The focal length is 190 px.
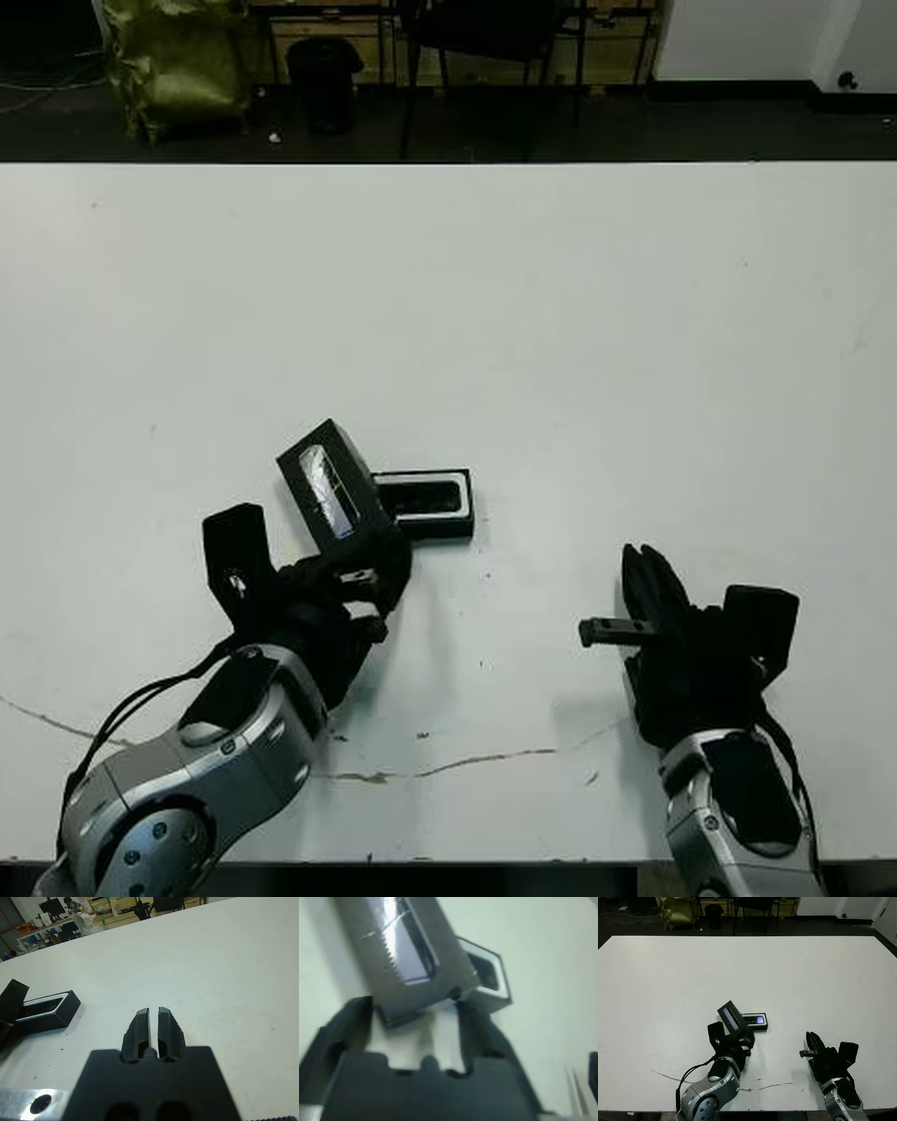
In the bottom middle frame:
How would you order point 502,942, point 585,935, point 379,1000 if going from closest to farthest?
point 379,1000 < point 502,942 < point 585,935

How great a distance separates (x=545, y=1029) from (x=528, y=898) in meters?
0.248

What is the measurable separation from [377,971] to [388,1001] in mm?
19

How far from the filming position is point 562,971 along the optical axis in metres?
0.322

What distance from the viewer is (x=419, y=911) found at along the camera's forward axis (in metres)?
0.107

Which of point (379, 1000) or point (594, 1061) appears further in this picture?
point (594, 1061)

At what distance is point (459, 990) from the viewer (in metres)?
0.100

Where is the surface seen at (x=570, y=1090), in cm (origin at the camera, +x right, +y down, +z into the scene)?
(12.0, 8.2, 21.3)

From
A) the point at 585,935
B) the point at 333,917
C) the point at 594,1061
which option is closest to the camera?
the point at 333,917

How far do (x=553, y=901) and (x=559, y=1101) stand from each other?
409 mm

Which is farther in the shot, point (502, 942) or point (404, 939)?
point (502, 942)

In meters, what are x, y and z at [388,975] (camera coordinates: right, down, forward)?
(-0.031, -0.017, 0.098)

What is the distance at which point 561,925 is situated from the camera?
412 millimetres

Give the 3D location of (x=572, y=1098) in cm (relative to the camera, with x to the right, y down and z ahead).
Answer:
(12.0, 8.9, 20.8)

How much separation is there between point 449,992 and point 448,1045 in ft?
0.168

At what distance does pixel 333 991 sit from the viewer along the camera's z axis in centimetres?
10.0

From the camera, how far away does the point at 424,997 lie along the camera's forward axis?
0.097 m

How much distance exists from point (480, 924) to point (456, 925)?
40 millimetres

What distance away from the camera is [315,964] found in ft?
0.327

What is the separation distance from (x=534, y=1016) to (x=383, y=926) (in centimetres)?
18.0

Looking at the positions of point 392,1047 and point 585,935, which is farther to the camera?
point 585,935

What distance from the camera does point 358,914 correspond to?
0.106 metres

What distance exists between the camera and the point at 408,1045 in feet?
0.385
